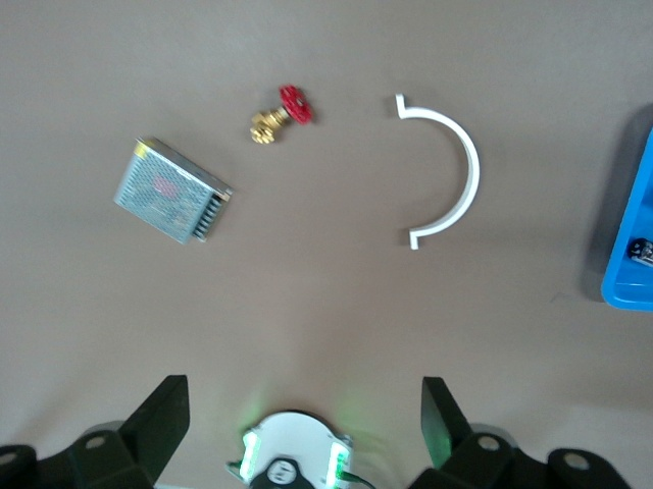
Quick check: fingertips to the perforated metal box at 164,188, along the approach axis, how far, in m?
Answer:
0.378 m.
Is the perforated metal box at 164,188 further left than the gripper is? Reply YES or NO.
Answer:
YES.
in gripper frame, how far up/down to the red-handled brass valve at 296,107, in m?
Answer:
Up by 0.202 m.
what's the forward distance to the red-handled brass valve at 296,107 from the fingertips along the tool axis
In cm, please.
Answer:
32.1 cm.
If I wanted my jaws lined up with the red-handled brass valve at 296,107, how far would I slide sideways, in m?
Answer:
Left by 0.030 m.
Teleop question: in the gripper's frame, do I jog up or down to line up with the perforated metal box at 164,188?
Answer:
Up.
